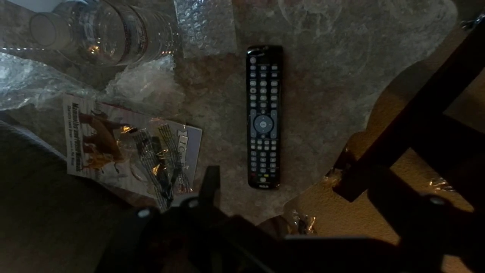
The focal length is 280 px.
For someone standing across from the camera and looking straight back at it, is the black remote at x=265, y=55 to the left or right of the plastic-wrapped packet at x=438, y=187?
right
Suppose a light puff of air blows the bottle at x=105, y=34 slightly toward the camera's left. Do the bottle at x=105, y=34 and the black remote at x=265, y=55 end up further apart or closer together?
further apart
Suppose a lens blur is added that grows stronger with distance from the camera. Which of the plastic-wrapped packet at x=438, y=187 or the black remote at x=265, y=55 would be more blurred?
the plastic-wrapped packet
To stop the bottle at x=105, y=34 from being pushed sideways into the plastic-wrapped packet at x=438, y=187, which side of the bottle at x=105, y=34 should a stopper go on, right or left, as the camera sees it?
right
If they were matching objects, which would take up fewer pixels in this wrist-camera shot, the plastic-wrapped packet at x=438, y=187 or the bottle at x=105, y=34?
the plastic-wrapped packet
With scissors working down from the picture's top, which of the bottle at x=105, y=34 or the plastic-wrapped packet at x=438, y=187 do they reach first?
the bottle
